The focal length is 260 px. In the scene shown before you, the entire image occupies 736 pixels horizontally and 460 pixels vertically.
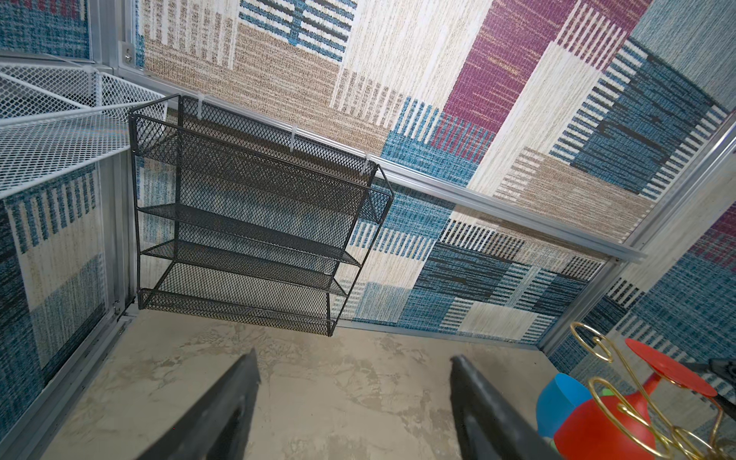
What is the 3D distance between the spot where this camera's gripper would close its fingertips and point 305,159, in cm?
39.8

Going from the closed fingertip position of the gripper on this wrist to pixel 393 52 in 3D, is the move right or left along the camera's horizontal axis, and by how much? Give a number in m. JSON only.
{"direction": "right", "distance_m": 0.067}

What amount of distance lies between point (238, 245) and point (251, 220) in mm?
58

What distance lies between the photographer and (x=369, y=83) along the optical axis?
440mm

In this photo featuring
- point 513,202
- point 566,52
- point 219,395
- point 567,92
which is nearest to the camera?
point 219,395

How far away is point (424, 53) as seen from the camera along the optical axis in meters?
0.429

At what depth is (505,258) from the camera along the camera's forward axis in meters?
0.696

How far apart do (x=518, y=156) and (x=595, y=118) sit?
0.166m

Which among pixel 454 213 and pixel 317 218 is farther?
pixel 454 213

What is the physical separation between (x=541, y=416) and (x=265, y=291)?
1.899 ft

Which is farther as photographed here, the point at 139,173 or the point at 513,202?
the point at 513,202

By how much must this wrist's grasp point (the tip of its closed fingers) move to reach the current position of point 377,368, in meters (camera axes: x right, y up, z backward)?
(0.054, -0.251, -0.474)

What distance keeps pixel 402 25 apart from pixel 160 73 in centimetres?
37.9

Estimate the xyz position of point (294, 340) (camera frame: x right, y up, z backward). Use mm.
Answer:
(-127, -239, -558)

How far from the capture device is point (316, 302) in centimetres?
56.3

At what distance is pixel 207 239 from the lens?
516 mm

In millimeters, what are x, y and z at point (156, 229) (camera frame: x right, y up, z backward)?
(-376, -13, -494)

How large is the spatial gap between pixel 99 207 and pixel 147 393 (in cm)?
29.4

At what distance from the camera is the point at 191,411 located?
0.069 meters

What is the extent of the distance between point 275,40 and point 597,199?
795 millimetres

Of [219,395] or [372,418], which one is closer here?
[219,395]

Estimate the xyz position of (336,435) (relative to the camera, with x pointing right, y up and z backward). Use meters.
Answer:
(-0.028, -0.334, -0.432)

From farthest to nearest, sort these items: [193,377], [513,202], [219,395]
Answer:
[513,202] > [193,377] > [219,395]

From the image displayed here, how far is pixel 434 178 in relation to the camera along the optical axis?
1.644 feet

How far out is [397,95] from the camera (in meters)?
0.456

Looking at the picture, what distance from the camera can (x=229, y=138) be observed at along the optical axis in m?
0.416

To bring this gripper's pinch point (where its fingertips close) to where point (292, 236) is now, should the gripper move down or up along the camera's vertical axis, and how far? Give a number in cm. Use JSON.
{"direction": "up", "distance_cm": 2.6}
